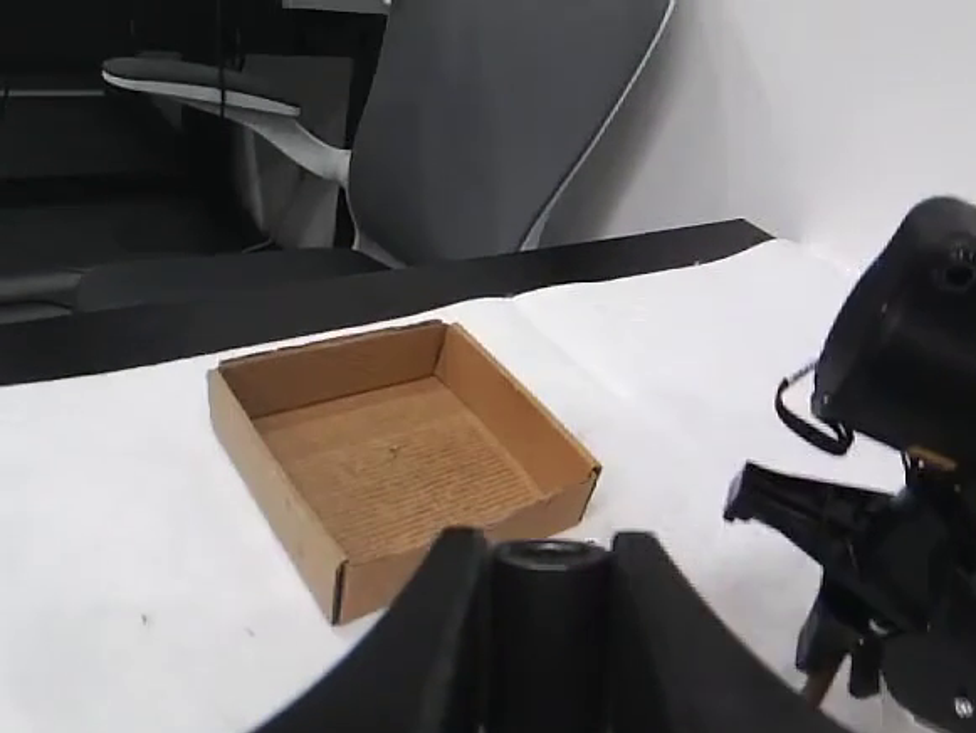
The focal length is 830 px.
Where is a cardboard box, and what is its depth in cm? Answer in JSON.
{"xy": [375, 441], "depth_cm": 47.2}
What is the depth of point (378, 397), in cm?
50.7
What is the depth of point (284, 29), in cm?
123.2
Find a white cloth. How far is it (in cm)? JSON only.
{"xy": [162, 626], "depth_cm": 34.8}
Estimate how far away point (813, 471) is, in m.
0.55
